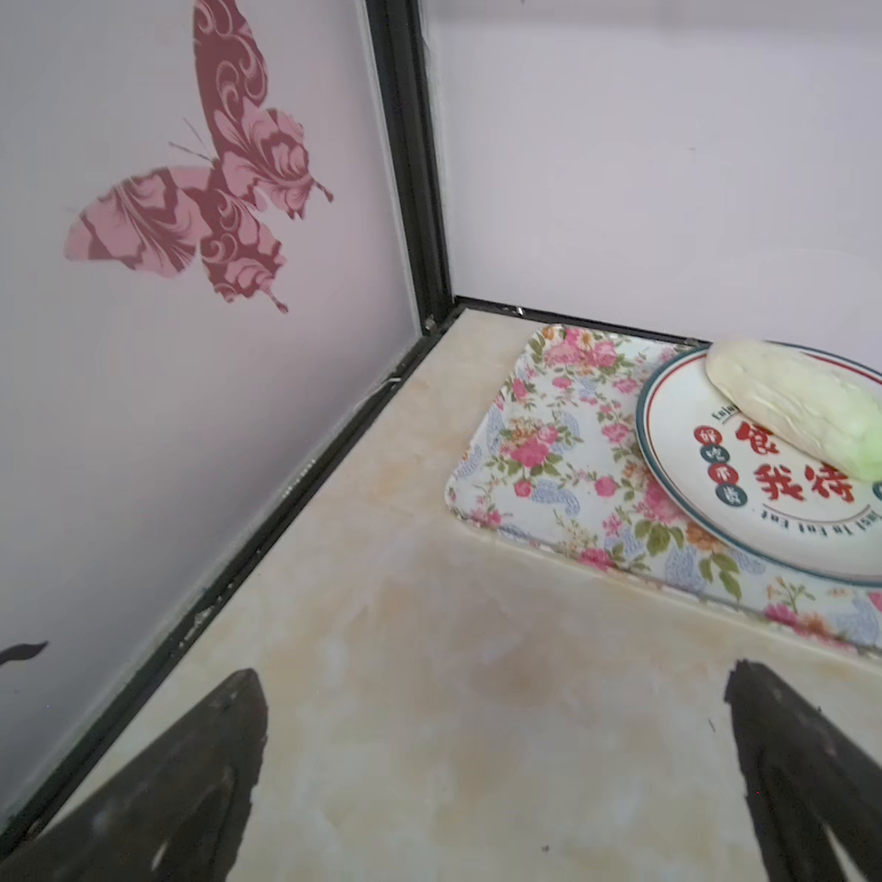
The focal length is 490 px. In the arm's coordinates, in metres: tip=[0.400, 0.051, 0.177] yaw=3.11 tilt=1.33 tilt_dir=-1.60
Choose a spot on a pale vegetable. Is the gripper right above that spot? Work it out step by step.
Pale vegetable: pixel (802, 411)
Spot straight below the gripper: (504, 869)
Offset right in the picture ≈ 0.188 m
Offset up in the picture ≈ 0.193 m
Picture right, in the arm's axes = (cos(yaw), sin(yaw)) = (cos(3.11), sin(3.11)) = (-1.000, 0.032)
Picture up, in the arm's axes = (-sin(yaw), cos(yaw)) = (-0.032, -1.000)
Move = offset right × picture right + offset up × picture up = 0.188 × (-1.000, 0.032) + 0.193 × (-0.032, -1.000) = (-0.194, -0.187) m
Goal = tip + move = (0.400, 0.051) + (-0.194, -0.187) = (0.206, -0.136) m
Distance to move = √((-0.194)² + (-0.187)²) = 0.269 m
Lined up (within 0.02 m)? 0.269 ≥ 0.02, so no
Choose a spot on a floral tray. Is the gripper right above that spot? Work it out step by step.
Floral tray: pixel (542, 472)
Spot straight below the gripper: (504, 869)
Offset right in the picture ≈ 0.030 m
Offset up in the picture ≈ 0.186 m
Picture right, in the arm's axes = (cos(yaw), sin(yaw)) = (cos(3.11), sin(3.11)) = (-1.000, 0.032)
Picture up, in the arm's axes = (-sin(yaw), cos(yaw)) = (-0.032, -1.000)
Move = offset right × picture right + offset up × picture up = 0.030 × (-1.000, 0.032) + 0.186 × (-0.032, -1.000) = (-0.036, -0.185) m
Goal = tip + move = (0.400, 0.051) + (-0.036, -0.185) = (0.364, -0.134) m
Distance to move = √((-0.036)² + (-0.185)²) = 0.188 m
Lined up (within 0.02 m)? 0.188 ≥ 0.02, so no
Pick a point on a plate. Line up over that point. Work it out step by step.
Plate: pixel (808, 526)
Spot straight below the gripper: (504, 869)
Offset right in the picture ≈ 0.176 m
Offset up in the picture ≈ 0.136 m
Picture right, in the arm's axes = (cos(yaw), sin(yaw)) = (cos(3.11), sin(3.11)) = (-1.000, 0.032)
Picture up, in the arm's axes = (-sin(yaw), cos(yaw)) = (-0.032, -1.000)
Move = offset right × picture right + offset up × picture up = 0.176 × (-1.000, 0.032) + 0.136 × (-0.032, -1.000) = (-0.180, -0.130) m
Goal = tip + move = (0.400, 0.051) + (-0.180, -0.130) = (0.220, -0.079) m
Distance to move = √((-0.180)² + (-0.130)²) = 0.222 m
Lined up before moving (within 0.02 m)? 0.222 ≥ 0.02, so no
